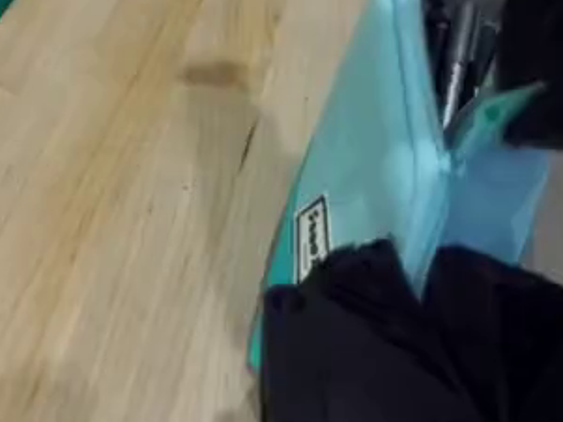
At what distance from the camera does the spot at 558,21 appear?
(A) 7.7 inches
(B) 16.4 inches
A
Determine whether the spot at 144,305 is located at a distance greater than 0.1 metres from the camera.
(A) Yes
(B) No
A
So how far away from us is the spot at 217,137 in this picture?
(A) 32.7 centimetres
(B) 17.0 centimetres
A
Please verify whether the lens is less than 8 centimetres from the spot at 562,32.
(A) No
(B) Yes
A
